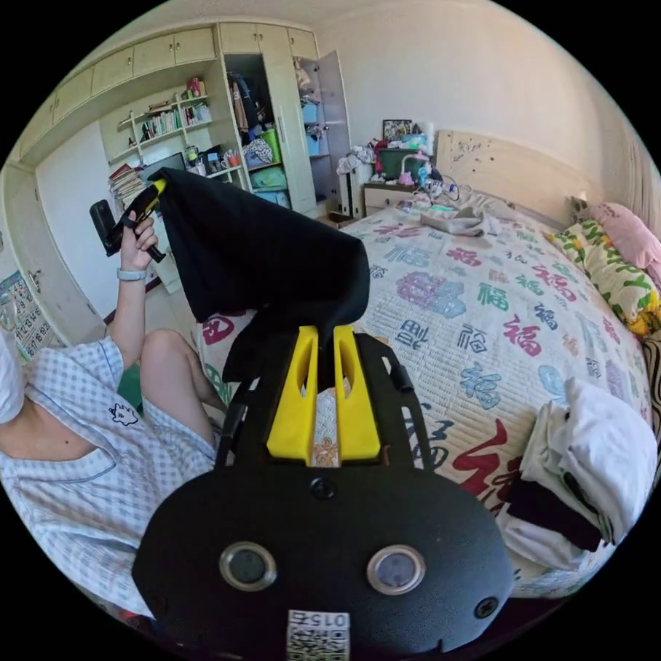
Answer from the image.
Distance from camera: which is greater, the spot at pixel (x=471, y=341) or the spot at pixel (x=274, y=370)? the spot at pixel (x=471, y=341)
Does the spot at pixel (x=493, y=336) lie beyond 80 centimeters of the camera? nope
Out of the spot at pixel (x=422, y=319) and the spot at pixel (x=470, y=481), which one is the farther away? the spot at pixel (x=422, y=319)
Please tell me the depth of the spot at pixel (x=160, y=375) as seen from the camera. Measure in centimetres. 42.2 centimeters
Would you say the spot at pixel (x=180, y=325) lies more than 71 centimeters from where the camera is? yep
